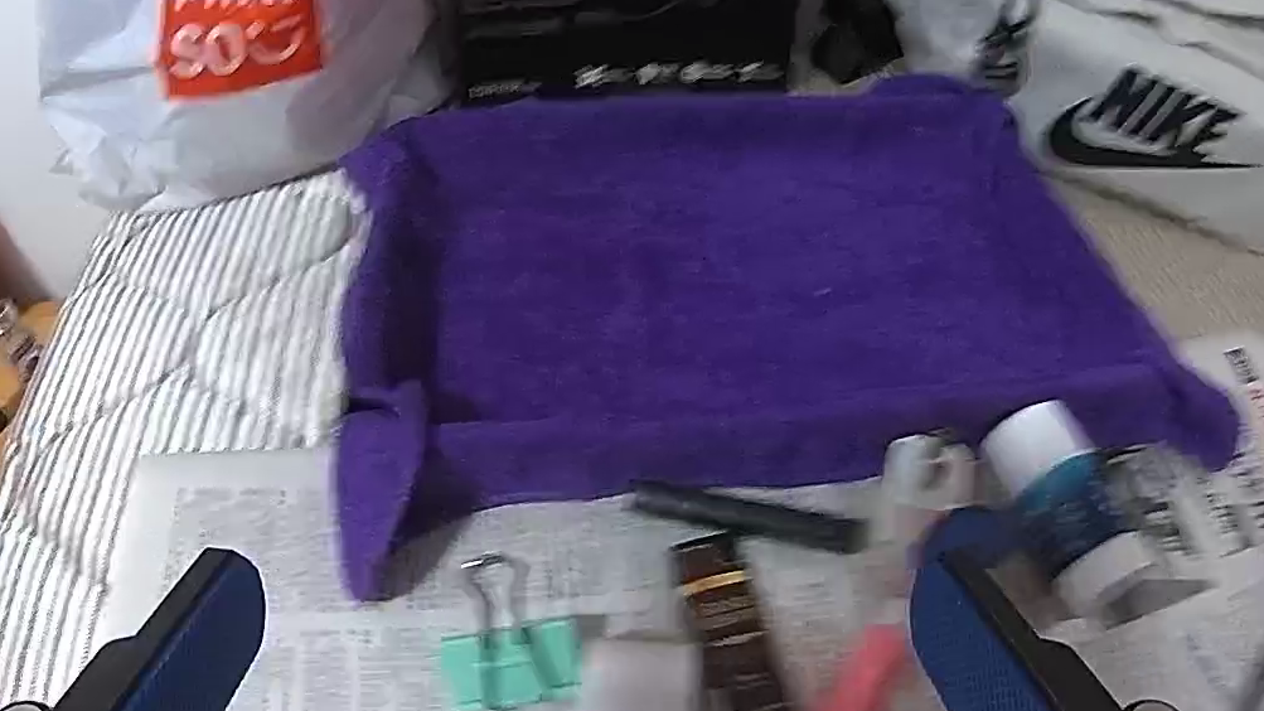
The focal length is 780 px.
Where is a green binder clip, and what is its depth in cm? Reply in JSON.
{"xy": [505, 664], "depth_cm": 22.0}
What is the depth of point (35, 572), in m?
0.249
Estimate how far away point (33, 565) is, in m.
0.250
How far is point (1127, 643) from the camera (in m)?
0.213
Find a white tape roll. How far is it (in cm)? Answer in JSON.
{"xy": [642, 677], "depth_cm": 21.4}
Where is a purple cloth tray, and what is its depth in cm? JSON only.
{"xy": [705, 280], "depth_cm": 34.2}
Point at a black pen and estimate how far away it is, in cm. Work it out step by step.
Pixel: (749, 513)
Endpoints: (631, 493), (866, 540)
Size in the image = √((866 - 631)² + (540 - 493)²) = 240 px
Real size ≈ 8.1 cm
Depth = focal length × real size / size in the image = 780 × 8.1 / 240 = 26.3 cm
